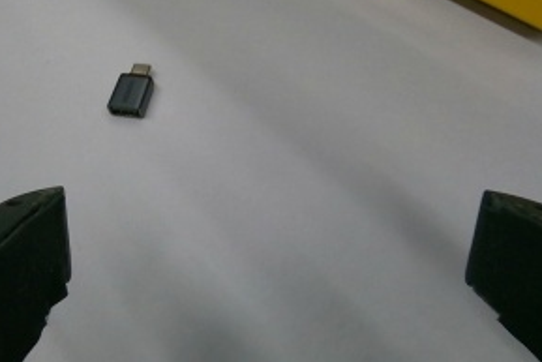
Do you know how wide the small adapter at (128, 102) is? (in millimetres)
16 mm
